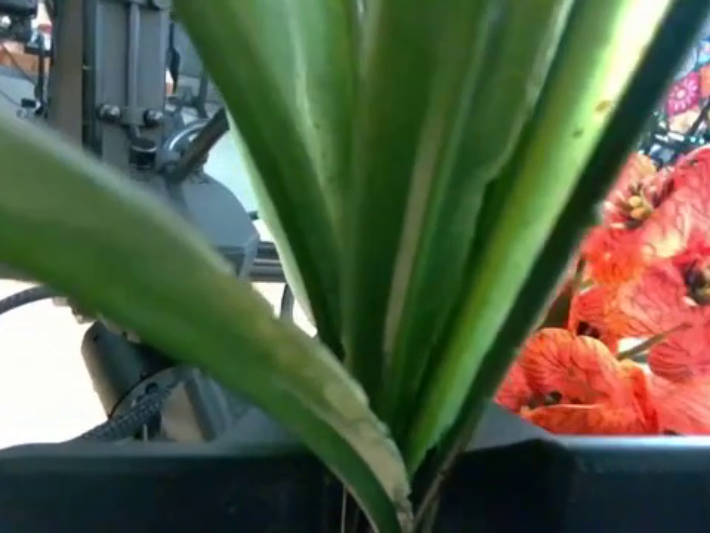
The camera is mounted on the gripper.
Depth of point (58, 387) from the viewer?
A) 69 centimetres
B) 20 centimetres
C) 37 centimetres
C)
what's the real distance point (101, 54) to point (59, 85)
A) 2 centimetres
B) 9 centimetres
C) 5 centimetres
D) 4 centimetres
D)
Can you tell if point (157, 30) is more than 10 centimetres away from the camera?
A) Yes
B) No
A)
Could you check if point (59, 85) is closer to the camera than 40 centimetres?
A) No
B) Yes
B)
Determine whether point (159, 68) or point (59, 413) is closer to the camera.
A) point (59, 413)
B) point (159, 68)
B)
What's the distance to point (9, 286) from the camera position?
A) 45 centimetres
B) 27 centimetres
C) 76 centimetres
A)
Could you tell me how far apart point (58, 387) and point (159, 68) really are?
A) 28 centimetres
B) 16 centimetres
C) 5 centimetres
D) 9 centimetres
A)
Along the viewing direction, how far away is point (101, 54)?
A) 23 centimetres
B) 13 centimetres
A)
